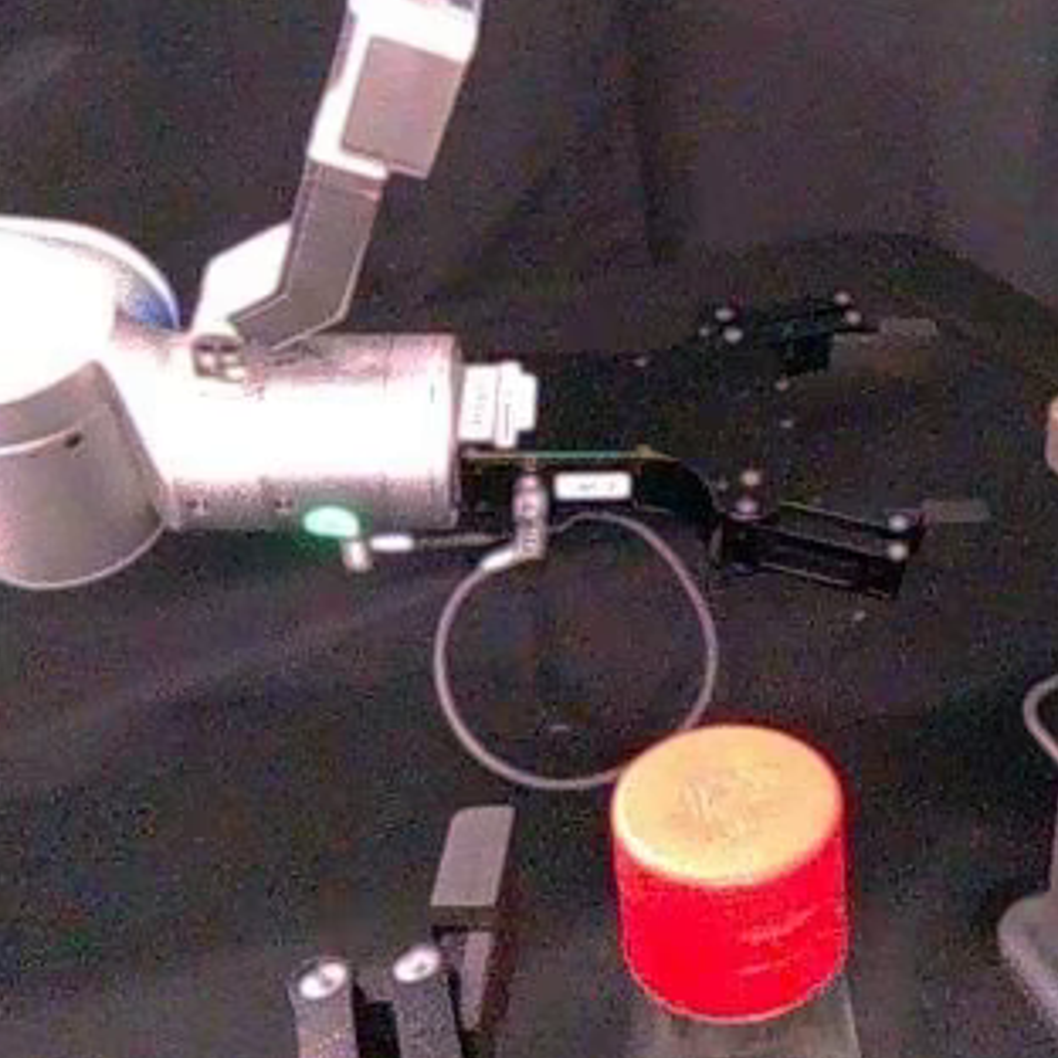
How far is the red cap from where the picture was taken? Tell me briefly. About 15.4 centimetres.
How wide does the hand have to open to take the red cap? Answer in a sentence. I'd put it at 2.9 centimetres.
